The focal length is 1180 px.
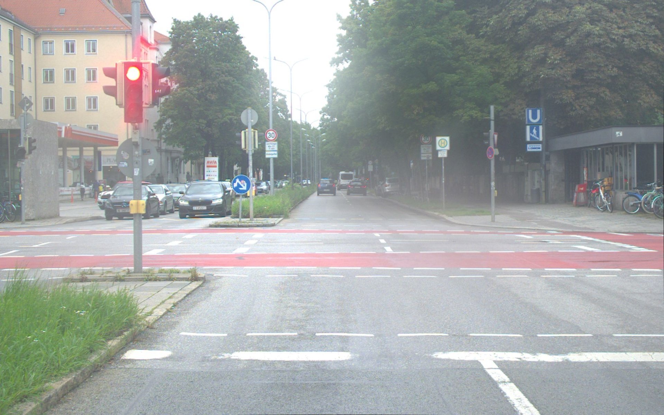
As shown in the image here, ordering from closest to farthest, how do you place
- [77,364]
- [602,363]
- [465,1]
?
[77,364] < [602,363] < [465,1]

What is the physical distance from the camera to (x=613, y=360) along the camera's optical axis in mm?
9834

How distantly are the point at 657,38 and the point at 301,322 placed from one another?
4484 centimetres

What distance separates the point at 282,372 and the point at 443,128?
175ft

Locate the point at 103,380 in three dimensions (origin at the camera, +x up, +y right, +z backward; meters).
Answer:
(-1.29, -1.65, -8.64)

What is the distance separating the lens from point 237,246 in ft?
84.6

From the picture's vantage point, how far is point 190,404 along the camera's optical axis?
7.93 metres

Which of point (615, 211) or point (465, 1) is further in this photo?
point (465, 1)

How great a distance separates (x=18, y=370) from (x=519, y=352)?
15.1 ft

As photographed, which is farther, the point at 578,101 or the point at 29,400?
the point at 578,101

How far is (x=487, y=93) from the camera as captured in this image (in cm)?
5334

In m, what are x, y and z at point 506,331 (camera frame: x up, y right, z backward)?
(-1.27, 1.77, -11.84)

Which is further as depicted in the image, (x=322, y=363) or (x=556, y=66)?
(x=556, y=66)

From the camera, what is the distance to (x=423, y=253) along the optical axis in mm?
23200

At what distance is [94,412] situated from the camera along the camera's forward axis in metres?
7.60

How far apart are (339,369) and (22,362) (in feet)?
8.68

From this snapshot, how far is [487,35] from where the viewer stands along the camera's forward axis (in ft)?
194

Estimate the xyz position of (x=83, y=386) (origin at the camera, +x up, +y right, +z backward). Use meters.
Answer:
(-1.26, -1.70, -8.18)

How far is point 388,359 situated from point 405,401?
71.9 inches

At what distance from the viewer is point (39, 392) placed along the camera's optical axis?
7.46m

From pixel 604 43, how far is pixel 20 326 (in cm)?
4726

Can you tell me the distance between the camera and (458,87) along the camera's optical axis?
53924mm

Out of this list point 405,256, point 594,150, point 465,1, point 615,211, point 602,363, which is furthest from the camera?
point 465,1
